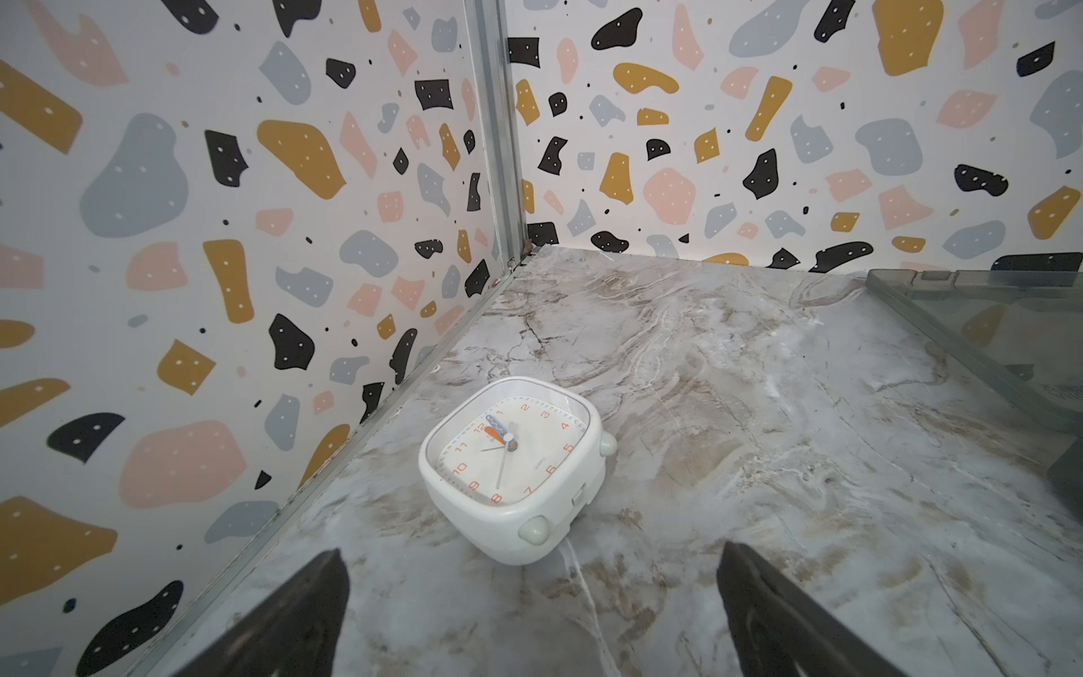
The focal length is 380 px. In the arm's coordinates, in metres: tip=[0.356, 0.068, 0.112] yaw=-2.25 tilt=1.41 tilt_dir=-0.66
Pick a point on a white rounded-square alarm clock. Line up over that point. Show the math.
White rounded-square alarm clock: pixel (513, 457)
Going straight down, the gripper lands: below the picture
Gap right in the picture: about -0.017 m
Gap up in the picture: about 0.096 m
Picture right, in the arm's axes = (cos(yaw), sin(yaw)) = (cos(-2.25), sin(-2.25)) = (-0.628, -0.778)
Picture up, in the arm's axes = (-sin(yaw), cos(yaw)) = (0.778, -0.628)
Move = gap right * picture right + gap up * picture up = -0.017 * (-0.628, -0.778) + 0.096 * (0.778, -0.628) = (0.085, -0.047) m
Goal = tip + move = (0.356, 0.068) + (0.085, -0.047) = (0.441, 0.021) m
Distance to move = sqrt(0.085^2 + (-0.047)^2) = 0.097 m
Lined up before moving (within 0.02 m)? 0.097 >= 0.02, so no
